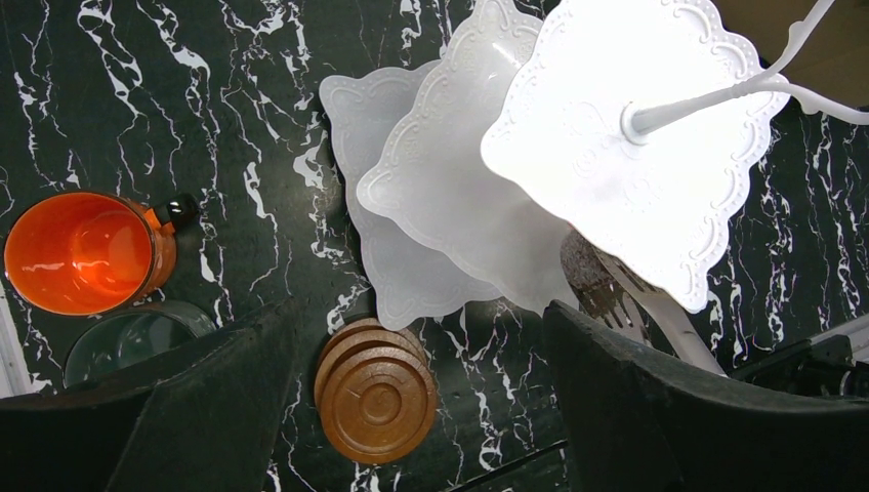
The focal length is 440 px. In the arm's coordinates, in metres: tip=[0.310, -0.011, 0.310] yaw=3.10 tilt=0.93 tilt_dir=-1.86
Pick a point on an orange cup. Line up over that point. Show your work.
Orange cup: at (88, 253)
Where the gripper would land: (326, 272)
Offset right in the picture ~ -0.195 m
Offset up in the picture ~ 0.017 m
Picture right, in the arm's axes = (cos(yaw), sin(yaw)) = (cos(3.10), sin(3.10)) = (-0.999, 0.042)
Picture up, in the arm's axes = (-sin(yaw), cos(yaw)) = (-0.042, -0.999)
Move = offset right * picture right + offset up * picture up = -0.195 * (-0.999, 0.042) + 0.017 * (-0.042, -0.999) = (0.194, -0.025) m
New position = tip + move = (0.310, -0.011) + (0.194, -0.025) = (0.504, -0.036) m
Length of the move = sqrt(0.194**2 + (-0.025)**2) = 0.196 m
Already lined up (within 0.02 m)? 0.196 >= 0.02, so no
